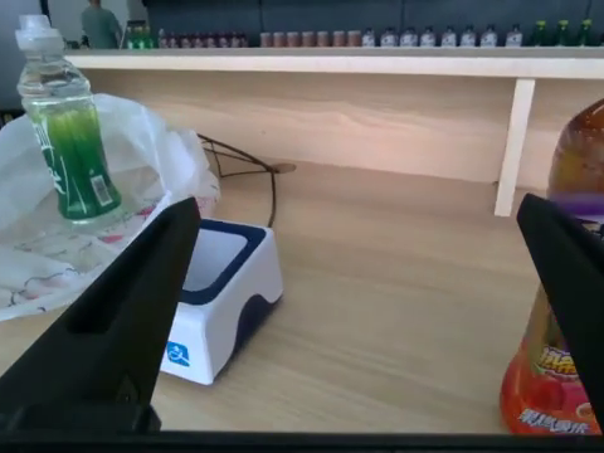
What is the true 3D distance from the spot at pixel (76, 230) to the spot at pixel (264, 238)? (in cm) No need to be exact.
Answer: 29 cm
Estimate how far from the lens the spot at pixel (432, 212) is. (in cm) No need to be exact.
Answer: 48 cm
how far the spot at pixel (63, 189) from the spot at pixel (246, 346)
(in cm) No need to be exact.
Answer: 31 cm
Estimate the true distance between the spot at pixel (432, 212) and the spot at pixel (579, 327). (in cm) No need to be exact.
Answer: 41 cm
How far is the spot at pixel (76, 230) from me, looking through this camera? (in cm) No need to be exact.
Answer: 50 cm
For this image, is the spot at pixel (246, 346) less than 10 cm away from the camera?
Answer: No
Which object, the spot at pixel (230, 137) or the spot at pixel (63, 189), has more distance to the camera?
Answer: The spot at pixel (230, 137)
